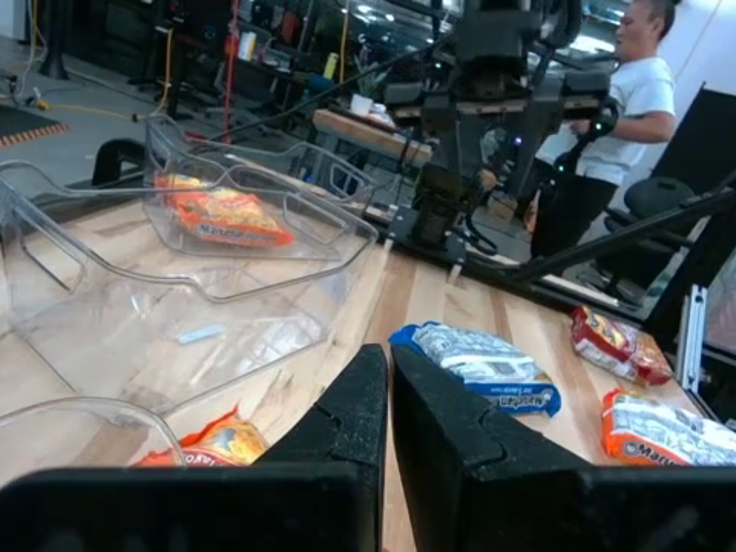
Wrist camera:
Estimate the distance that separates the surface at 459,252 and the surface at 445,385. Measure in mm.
about 728 mm

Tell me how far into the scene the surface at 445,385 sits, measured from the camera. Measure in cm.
about 8.3 cm

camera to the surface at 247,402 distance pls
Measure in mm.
about 358 mm

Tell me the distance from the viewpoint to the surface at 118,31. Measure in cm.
about 521.2 cm

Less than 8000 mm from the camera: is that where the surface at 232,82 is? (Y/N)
Y

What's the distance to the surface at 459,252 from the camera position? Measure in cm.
about 79.7 cm

